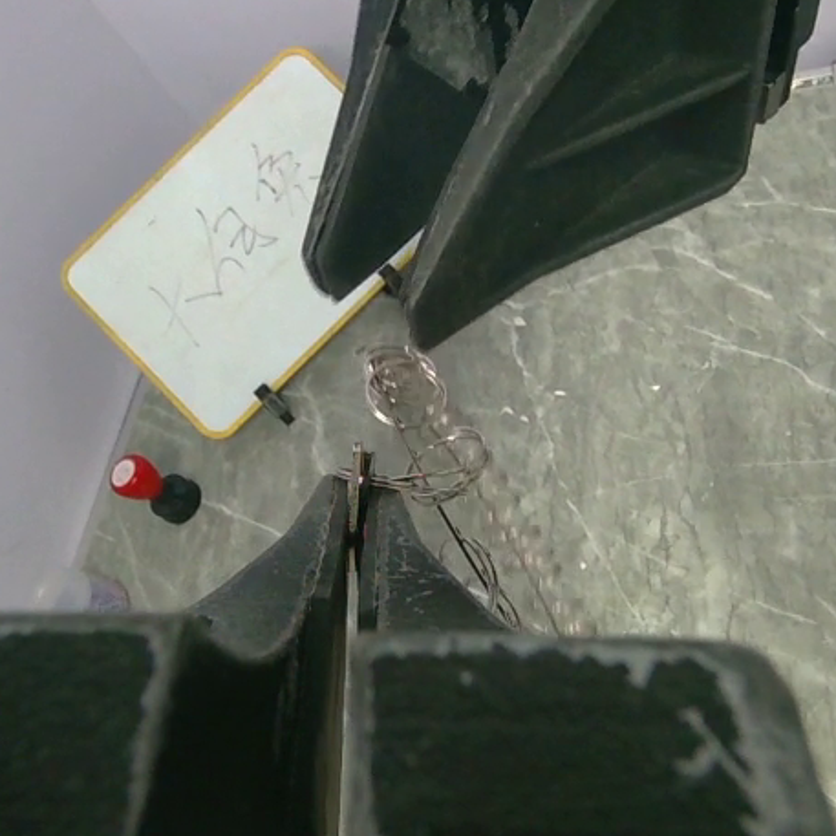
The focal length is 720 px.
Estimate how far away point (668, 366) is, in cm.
49.8
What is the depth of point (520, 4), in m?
0.15
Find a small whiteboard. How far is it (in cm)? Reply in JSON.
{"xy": [191, 278], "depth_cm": 62.1}
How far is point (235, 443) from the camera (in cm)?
64.2
